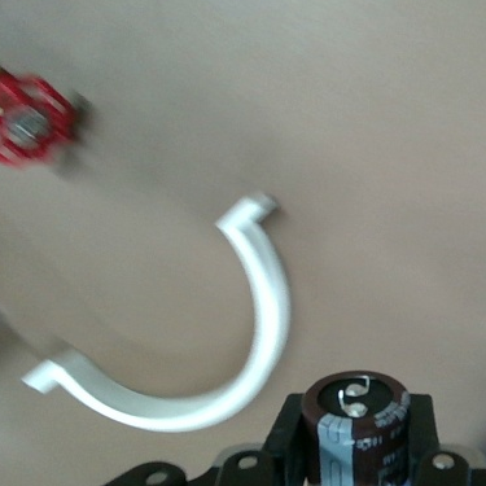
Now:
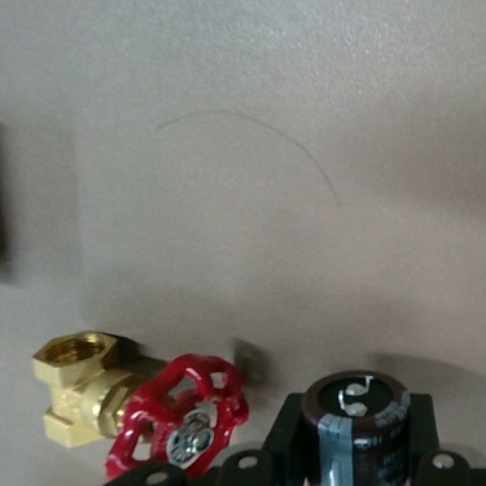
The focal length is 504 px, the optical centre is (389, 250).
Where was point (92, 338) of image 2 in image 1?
out of view
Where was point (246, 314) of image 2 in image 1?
[89, 79]
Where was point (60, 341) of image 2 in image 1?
out of view
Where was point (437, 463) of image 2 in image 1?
on the gripper
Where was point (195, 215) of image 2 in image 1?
[77, 9]
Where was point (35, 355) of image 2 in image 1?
out of view
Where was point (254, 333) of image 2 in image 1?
[90, 93]
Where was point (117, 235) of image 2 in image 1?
[23, 2]
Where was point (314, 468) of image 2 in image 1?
on the gripper
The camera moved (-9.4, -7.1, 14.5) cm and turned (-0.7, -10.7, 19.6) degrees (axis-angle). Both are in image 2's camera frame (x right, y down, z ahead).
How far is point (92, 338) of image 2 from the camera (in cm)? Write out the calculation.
Same point in image 1: out of view, so can't triangulate
Depth by eye ≈ 18.6 cm
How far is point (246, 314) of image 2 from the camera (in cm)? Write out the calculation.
Same point in image 1: (89, 79)
Lens distortion: small
Corrected for the turn = (89, 79) rotated by (0.7, 10.7, -19.6) degrees = (167, 174)
Disparity in y = 174 - 314 = -140 px
Pixels from centre = 174 - 250 = -76 px
Depth = (focal length · move down - pixels from centre · move ahead) / disparity = (504 · (-7.1) - (-76) · 14.5) / (-140) = (-3578.4 - (-1102)) / (-140) = -2476.4 / (-140) = 17.7 cm
